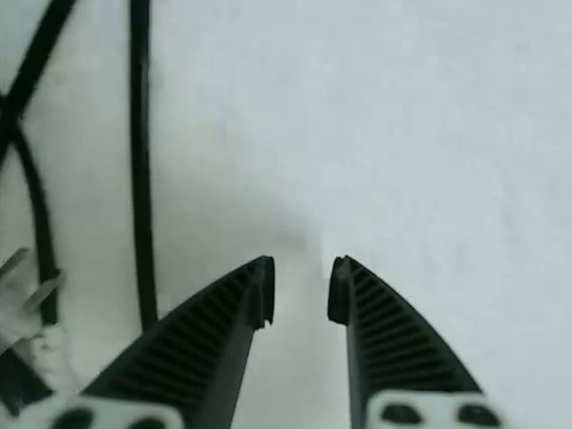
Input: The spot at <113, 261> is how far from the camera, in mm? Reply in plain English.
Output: The camera depth at the spot at <113, 261> is 160mm.
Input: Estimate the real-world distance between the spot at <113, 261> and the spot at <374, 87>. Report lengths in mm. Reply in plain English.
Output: In the real scene, the spot at <113, 261> and the spot at <374, 87> are separated by 107mm, point to point.
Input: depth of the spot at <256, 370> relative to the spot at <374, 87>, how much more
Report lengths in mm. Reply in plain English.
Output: The depth of the spot at <256, 370> exceeds that of the spot at <374, 87> by 28mm.
